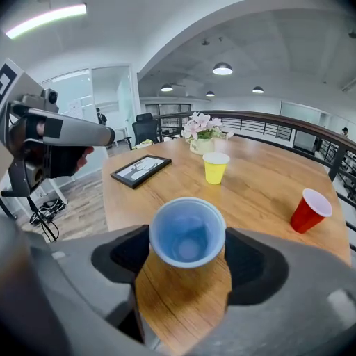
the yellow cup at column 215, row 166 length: 3.7 inches
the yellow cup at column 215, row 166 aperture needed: 2.3 inches
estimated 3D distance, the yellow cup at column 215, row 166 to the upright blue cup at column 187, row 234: 7.8 inches
